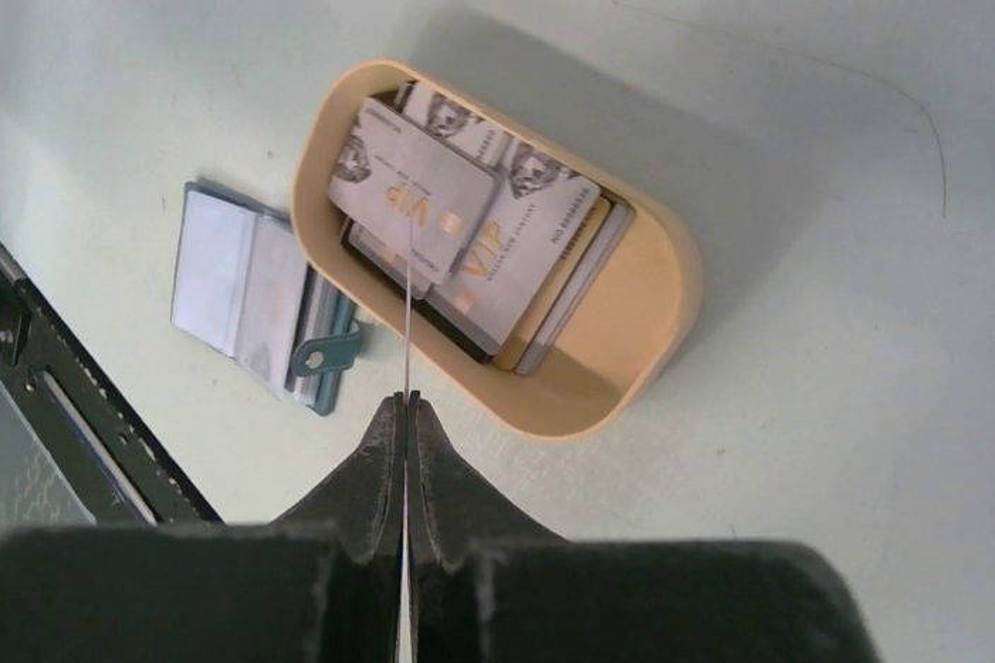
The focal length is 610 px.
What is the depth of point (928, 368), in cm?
20.2
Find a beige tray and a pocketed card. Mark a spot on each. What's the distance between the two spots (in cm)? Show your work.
Beige tray: pixel (635, 315), depth ≈ 25.0 cm
Pocketed card: pixel (405, 185), depth ≈ 28.5 cm
Difference in the image plane ≈ 11.3 cm
Depth difference = 28.5 − 25.0 = 3.5 cm
Total distance = √(difference in the image plane² + depth difference²) = √(11.3² + 3.5²) = 11.8 cm
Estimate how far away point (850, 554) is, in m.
0.22
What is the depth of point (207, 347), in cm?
42.8
